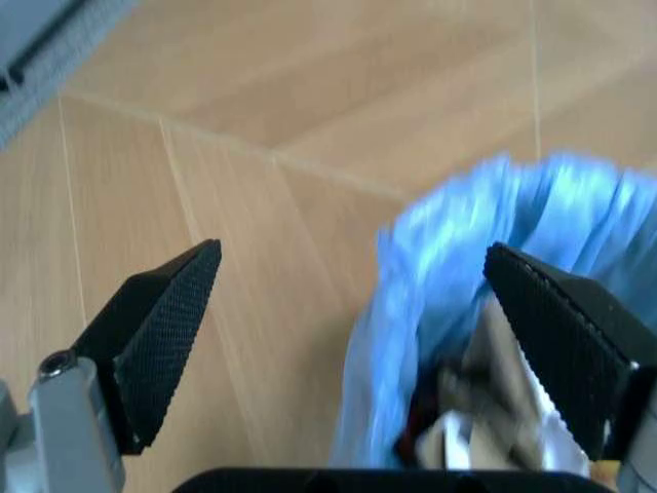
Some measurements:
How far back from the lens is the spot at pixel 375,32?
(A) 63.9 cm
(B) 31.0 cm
(A)

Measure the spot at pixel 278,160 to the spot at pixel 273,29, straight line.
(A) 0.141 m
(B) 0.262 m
(B)

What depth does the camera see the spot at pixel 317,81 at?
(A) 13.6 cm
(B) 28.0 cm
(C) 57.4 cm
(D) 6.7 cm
(C)

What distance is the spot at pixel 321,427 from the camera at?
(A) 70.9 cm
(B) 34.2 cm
(B)

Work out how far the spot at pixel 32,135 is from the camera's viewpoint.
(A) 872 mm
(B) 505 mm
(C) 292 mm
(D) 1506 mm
(B)

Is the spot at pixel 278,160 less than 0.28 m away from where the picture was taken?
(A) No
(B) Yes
(A)

